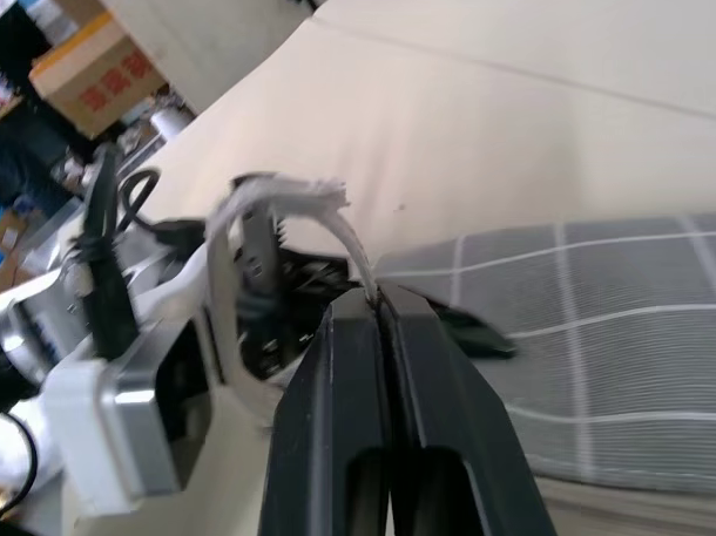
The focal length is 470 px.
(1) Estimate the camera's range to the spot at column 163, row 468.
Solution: I'd estimate 112 mm.
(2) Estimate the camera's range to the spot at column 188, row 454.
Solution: I'd estimate 122 mm.
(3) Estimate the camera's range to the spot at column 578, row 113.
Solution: I'd estimate 278 mm.
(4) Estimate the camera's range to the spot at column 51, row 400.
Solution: I'd estimate 105 mm.
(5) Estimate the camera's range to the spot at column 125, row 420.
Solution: I'd estimate 107 mm.
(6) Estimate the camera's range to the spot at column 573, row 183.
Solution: I'd estimate 239 mm.
